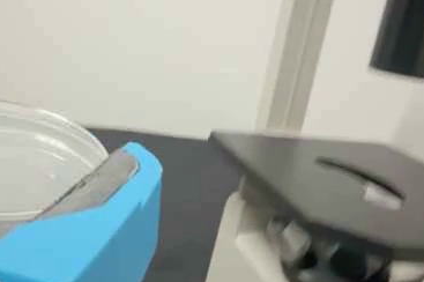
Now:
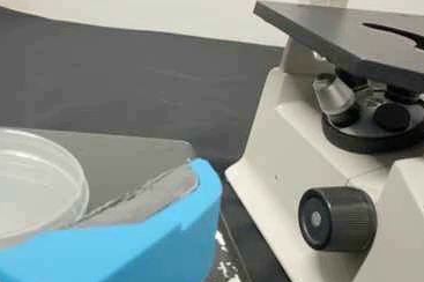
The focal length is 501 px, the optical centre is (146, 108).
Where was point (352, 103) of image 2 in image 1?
[308, 247]
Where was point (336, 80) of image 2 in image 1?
[291, 223]
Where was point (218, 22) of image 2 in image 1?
[185, 121]
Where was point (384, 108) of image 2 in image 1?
[340, 253]
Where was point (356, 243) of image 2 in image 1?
out of view
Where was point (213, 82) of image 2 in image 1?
[177, 188]
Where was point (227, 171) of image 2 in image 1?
out of view
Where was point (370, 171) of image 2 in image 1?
out of view
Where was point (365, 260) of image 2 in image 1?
out of view
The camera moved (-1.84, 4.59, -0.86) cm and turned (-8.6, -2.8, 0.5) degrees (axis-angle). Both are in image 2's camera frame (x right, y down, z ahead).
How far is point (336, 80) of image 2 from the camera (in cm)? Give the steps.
In image 1: (291, 223)
Lens distortion: small
Corrected for the turn = (291, 223) rotated by (8.6, 2.8, -0.5) degrees = (315, 146)
Shift in y = 146 - 80 = 66 px
Pixels from centre = 146 - 108 = 38 px
Depth = (focal length * move down - pixels from centre * move ahead) / shift = (501 * 4.59 - 38 * (-0.86)) / 66 = (2299.59 - (-32.68)) / 66 = 2332.27 / 66 = 35.3 cm
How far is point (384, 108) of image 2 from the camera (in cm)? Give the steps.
In image 1: (340, 253)
Lens distortion: small
Corrected for the turn = (340, 253) rotated by (8.6, 2.8, -0.5) degrees = (363, 175)
Shift in y = 175 - 108 = 67 px
Pixels from centre = 175 - 108 = 67 px
Depth = (focal length * move down - pixels from centre * move ahead) / shift = (501 * 4.59 - 67 * (-0.86)) / 67 = (2299.59 - (-57.62)) / 67 = 2357.21 / 67 = 35.2 cm
